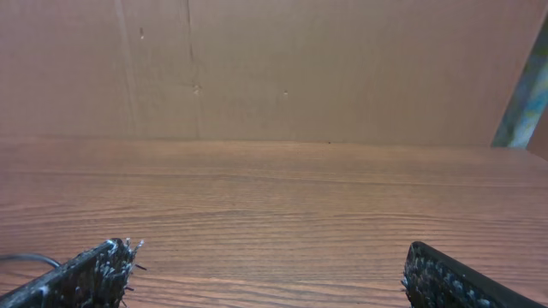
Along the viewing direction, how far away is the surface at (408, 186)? 0.459 meters
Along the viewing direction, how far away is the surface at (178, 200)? 0.424 meters
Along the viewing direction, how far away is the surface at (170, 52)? 0.561 meters
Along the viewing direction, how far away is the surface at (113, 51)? 0.565 meters
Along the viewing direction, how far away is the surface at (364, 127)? 0.607 meters
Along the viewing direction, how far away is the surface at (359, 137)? 0.617 meters
